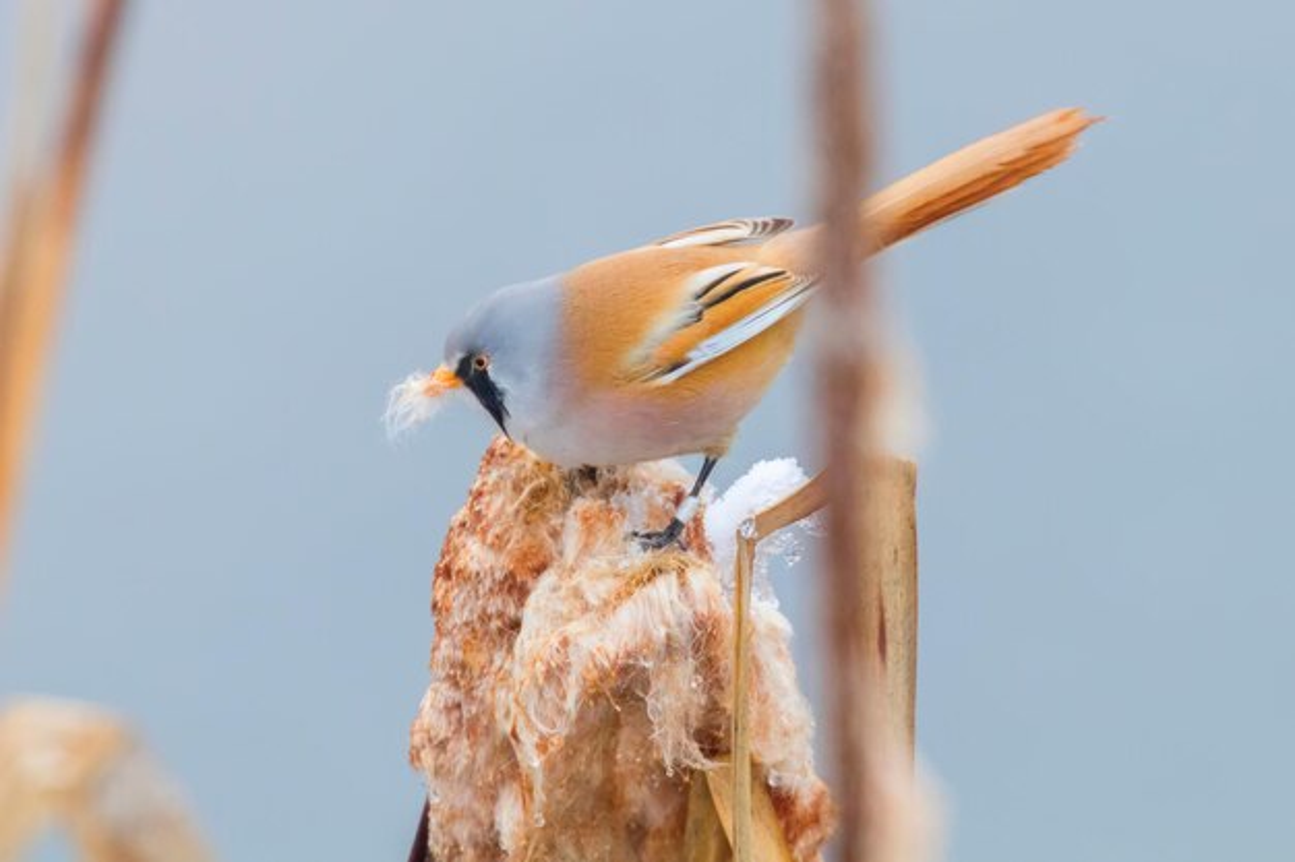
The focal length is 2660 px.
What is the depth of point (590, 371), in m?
0.543
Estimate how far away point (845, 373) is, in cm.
25.0
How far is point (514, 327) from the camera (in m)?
0.536
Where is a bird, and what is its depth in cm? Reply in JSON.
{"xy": [685, 321], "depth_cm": 55.0}
